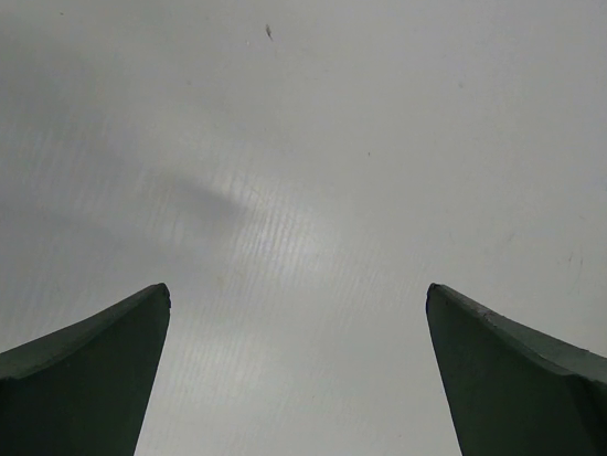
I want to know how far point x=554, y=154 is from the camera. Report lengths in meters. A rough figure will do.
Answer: 0.33
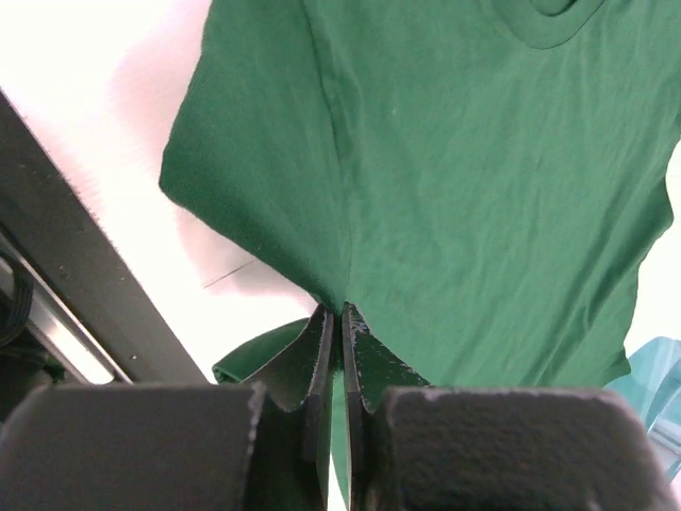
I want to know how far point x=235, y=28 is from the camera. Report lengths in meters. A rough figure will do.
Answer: 0.19
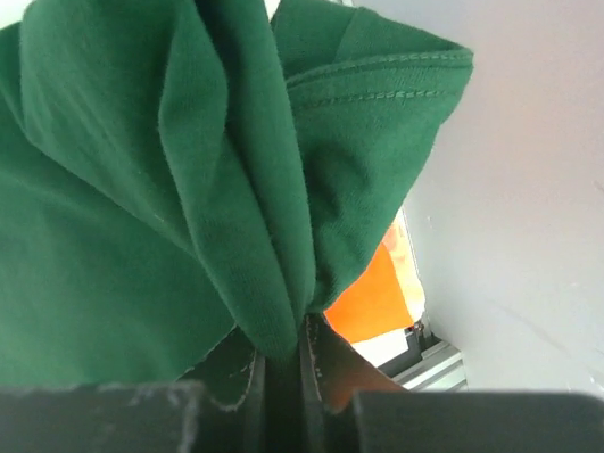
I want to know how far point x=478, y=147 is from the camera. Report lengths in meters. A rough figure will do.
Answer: 0.34
